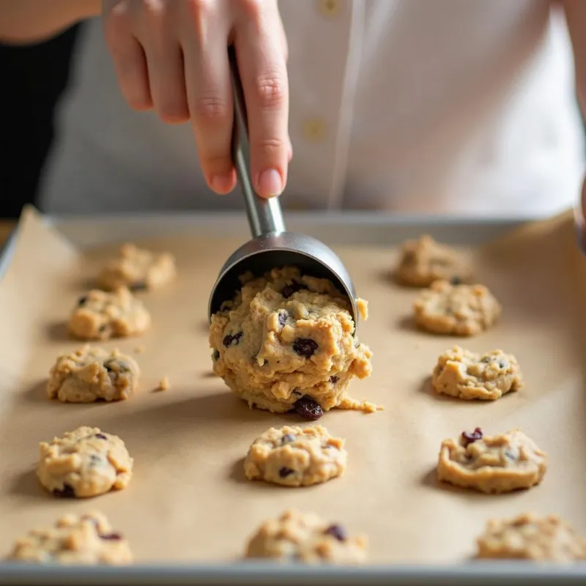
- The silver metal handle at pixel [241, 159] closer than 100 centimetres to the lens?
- yep
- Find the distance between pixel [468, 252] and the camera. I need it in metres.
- approx. 0.680 metres
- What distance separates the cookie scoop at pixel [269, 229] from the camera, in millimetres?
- approx. 539 millimetres
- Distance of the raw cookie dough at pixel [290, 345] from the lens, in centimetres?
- approx. 52.4 centimetres
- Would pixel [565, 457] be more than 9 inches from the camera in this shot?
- yep
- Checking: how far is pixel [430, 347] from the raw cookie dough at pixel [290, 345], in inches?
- approx. 3.7 inches
